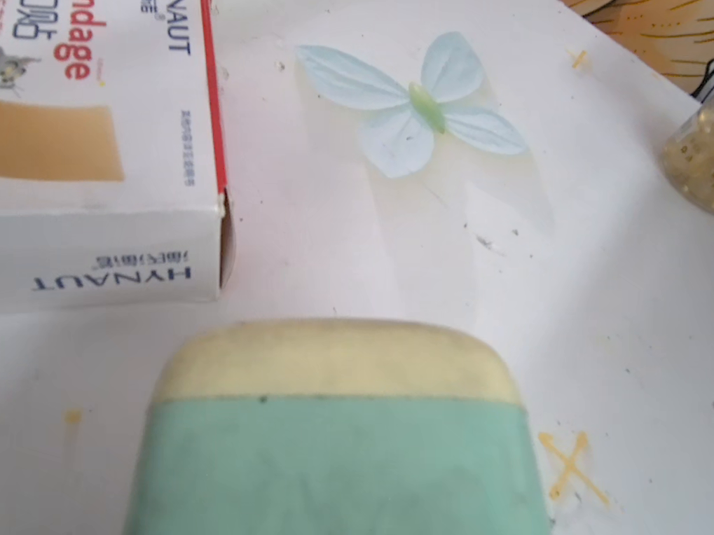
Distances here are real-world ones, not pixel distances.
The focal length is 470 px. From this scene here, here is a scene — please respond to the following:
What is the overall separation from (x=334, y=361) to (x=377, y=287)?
10.8 cm

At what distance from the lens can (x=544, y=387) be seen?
0.552 feet

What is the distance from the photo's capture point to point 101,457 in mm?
121

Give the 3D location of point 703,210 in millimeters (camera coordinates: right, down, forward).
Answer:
(173, -27, 243)

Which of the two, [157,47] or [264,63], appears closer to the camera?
[157,47]

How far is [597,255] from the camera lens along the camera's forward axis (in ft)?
0.687

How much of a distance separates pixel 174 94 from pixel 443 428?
11.6cm

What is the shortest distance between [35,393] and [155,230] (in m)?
0.056

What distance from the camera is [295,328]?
0.220ft

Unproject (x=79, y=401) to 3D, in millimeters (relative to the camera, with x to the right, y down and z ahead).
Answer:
(-77, 35, 127)

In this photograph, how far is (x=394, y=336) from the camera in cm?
6.7

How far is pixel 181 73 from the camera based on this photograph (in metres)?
0.137

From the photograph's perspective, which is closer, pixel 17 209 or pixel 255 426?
pixel 255 426

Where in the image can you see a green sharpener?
(333, 517)

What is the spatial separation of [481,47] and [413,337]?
248 mm

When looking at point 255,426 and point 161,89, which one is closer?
point 255,426

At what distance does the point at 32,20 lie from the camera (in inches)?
5.24

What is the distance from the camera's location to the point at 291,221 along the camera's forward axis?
175 mm
